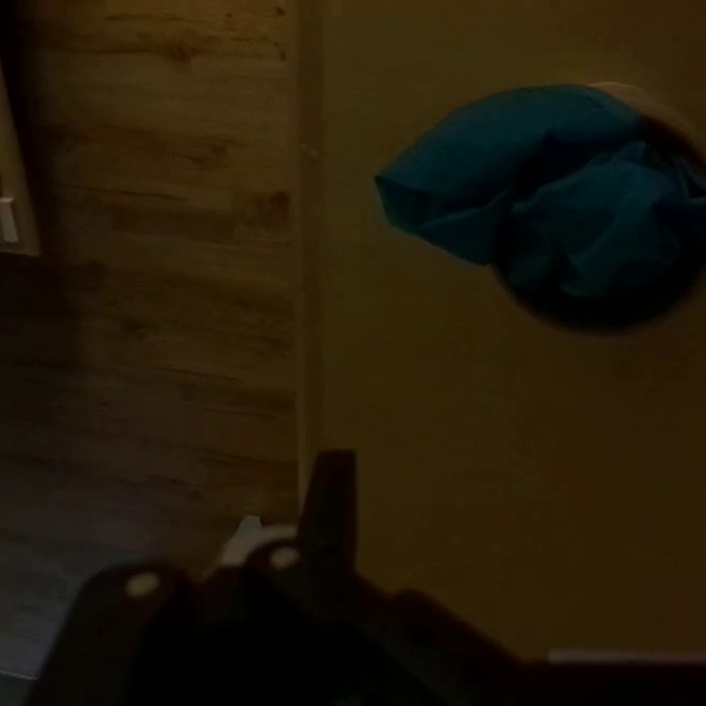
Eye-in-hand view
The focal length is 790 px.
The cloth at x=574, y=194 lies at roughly 31.1 centimetres from the camera.
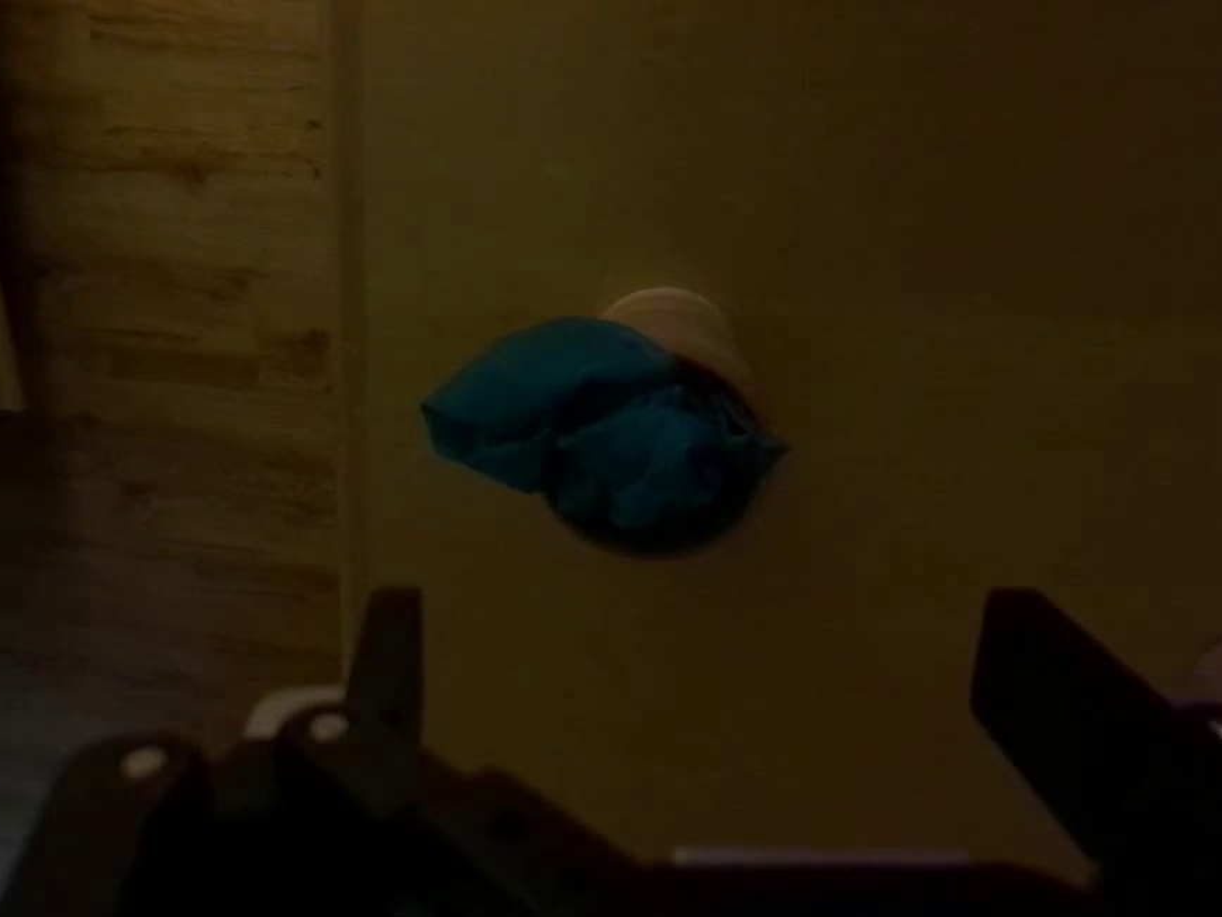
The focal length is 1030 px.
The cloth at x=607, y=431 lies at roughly 41.7 centimetres from the camera.
